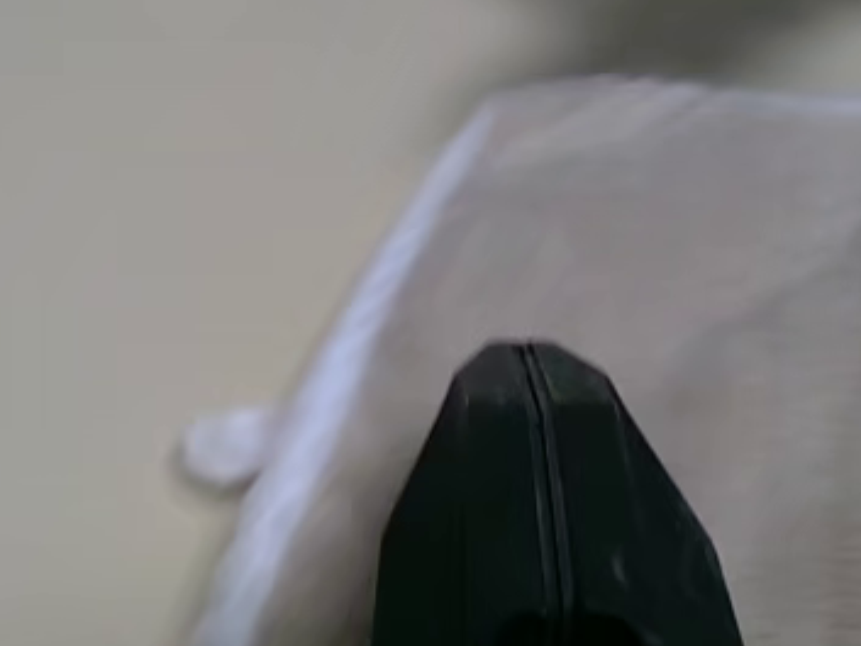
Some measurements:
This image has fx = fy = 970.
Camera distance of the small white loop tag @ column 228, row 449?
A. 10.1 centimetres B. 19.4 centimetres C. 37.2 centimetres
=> B
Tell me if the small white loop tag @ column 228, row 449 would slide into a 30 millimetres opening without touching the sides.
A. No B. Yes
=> B
